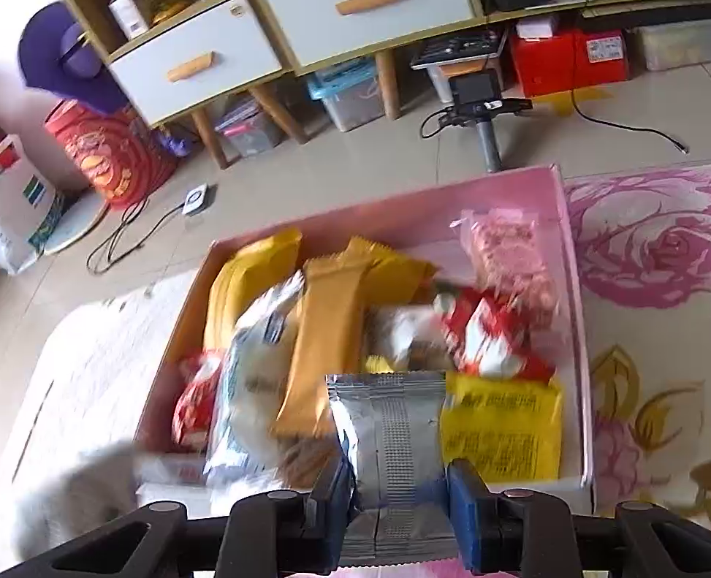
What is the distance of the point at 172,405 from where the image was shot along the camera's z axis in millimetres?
329

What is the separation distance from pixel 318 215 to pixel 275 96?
2.994ft

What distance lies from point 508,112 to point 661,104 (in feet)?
1.01

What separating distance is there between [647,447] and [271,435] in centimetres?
17.6

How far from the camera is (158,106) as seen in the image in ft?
3.79

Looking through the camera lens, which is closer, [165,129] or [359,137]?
[359,137]

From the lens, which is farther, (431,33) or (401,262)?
(431,33)

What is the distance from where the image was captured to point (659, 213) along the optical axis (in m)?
0.31

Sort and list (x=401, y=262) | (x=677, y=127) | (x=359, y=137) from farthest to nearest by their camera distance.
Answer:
(x=359, y=137) → (x=677, y=127) → (x=401, y=262)

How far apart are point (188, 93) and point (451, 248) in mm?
981

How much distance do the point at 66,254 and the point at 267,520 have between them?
5.358 ft

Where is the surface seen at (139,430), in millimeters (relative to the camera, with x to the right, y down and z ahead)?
(-133, 83, 304)

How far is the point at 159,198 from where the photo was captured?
138.3 cm

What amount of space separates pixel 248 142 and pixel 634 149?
0.87 meters

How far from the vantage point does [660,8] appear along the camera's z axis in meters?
0.83

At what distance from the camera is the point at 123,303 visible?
0.49 meters

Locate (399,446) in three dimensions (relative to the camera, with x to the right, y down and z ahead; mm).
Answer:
(11, 41, 138)

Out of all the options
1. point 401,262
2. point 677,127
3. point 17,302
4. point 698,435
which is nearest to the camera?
point 698,435

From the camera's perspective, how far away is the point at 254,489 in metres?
0.23

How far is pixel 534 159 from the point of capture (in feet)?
2.99

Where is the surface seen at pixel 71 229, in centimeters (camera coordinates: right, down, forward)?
(-88.9, -20.1, 153.4)

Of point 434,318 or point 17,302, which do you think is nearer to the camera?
point 434,318

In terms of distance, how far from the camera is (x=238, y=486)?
23.3cm
